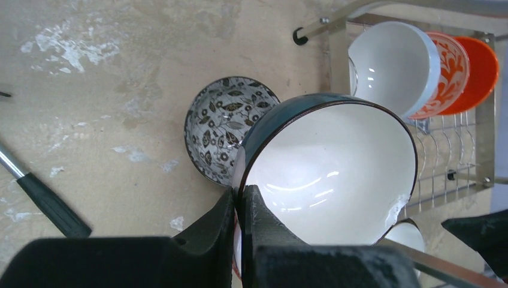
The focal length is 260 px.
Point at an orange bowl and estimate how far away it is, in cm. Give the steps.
Location: (484, 63)
Edge pixels: (465, 110), (480, 40)
Size in the image = √((480 - 465)² + (110 - 40)²) = 72 px
Real size ≈ 9.3 cm
Depth = focal length · real size / size in the image = 260 · 9.3 / 72 = 33.6 cm
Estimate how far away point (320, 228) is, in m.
0.176
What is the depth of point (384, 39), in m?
0.311
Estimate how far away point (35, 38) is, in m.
0.235
